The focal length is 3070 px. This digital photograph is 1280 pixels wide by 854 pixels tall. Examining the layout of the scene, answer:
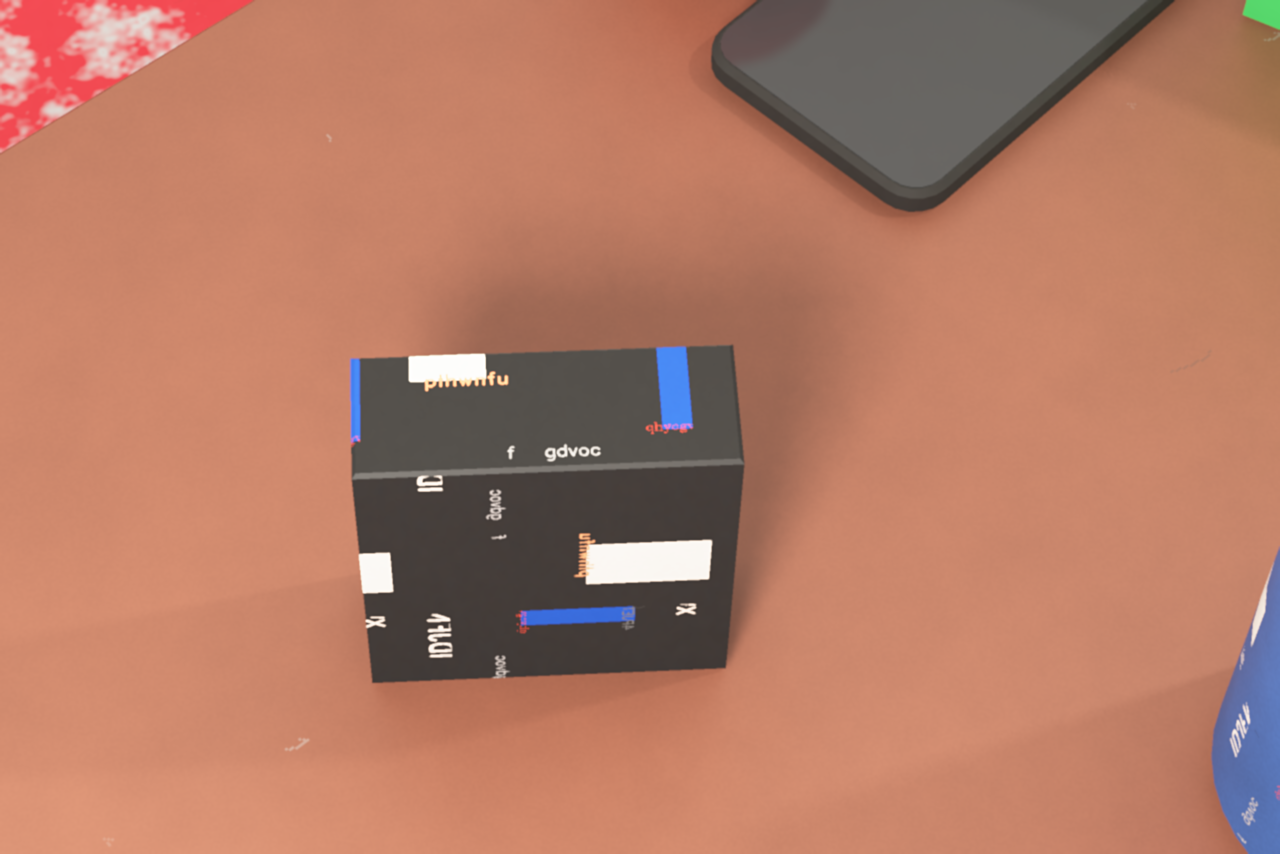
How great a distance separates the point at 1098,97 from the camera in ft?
2.42

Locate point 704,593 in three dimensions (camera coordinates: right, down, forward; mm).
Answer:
(13, 34, 621)

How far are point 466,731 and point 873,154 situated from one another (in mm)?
175

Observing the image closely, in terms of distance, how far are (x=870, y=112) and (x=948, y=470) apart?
0.10 metres

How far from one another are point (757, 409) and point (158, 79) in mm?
170

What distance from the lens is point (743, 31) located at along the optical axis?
29.02 inches

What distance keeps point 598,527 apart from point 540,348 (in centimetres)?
10.4

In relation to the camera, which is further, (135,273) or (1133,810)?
(135,273)

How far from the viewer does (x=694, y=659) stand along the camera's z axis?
64.3cm

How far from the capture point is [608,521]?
0.60 metres

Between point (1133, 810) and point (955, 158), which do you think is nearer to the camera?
point (1133, 810)

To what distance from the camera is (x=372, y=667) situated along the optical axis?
0.64 metres

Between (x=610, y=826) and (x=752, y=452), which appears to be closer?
(x=610, y=826)

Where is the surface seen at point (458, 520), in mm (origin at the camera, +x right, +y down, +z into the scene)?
(-35, 18, 593)

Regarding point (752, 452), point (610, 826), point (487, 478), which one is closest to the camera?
point (487, 478)

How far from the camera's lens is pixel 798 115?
0.72m

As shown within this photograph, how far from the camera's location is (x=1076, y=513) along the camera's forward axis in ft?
2.20

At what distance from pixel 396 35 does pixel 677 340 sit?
11.3 cm

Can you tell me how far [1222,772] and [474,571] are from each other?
0.515 ft

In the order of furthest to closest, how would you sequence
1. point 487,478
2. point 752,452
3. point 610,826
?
point 752,452, point 610,826, point 487,478

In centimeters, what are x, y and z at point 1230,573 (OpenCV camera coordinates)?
(12.8, 3.2, 66.4)

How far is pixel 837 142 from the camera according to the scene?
2.358 feet

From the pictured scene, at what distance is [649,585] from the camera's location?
24.30 inches
